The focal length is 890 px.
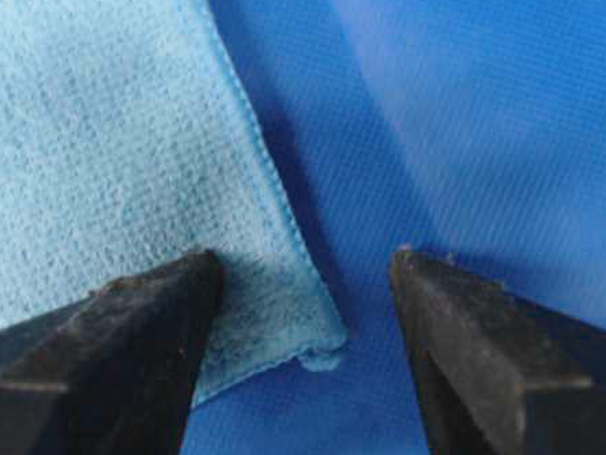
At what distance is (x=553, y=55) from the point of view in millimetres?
161

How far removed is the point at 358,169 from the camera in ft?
0.52

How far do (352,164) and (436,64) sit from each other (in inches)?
0.93

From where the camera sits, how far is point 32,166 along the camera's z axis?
156mm

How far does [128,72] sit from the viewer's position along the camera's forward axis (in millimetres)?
157

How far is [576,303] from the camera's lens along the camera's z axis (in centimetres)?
15.9

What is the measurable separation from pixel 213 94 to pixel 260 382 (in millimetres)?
52

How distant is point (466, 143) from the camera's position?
160 mm

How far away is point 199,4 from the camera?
158mm

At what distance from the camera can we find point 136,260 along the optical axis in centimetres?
15.6

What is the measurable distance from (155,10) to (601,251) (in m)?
0.09

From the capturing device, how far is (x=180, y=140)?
15.7 centimetres

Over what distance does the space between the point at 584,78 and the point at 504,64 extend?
0.01 metres

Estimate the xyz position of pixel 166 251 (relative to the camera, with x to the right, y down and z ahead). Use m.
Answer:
(-0.025, 0.004, 0.160)

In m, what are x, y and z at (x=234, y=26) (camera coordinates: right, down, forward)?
(-0.012, -0.036, 0.159)

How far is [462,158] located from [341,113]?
0.077 ft

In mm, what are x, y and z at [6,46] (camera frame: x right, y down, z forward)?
(-52, -32, 157)
